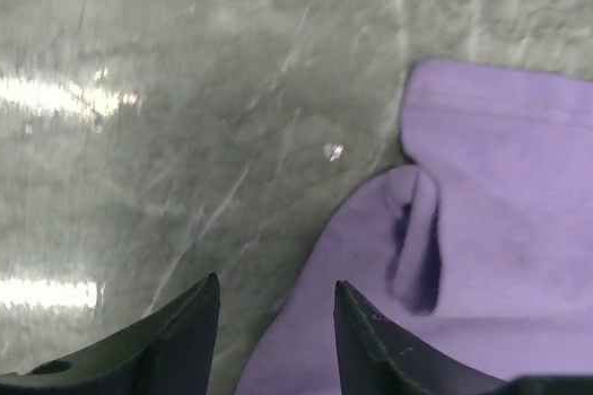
Say whether the arm needs to shift left or right to align with the lavender cloth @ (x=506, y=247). Tell me briefly.
Answer:
The lavender cloth lies to the gripper's right.
Is the lavender cloth beyond where the jaws end up after a 6 centimetres advance along their pointing direction? True or false?
Answer:
false
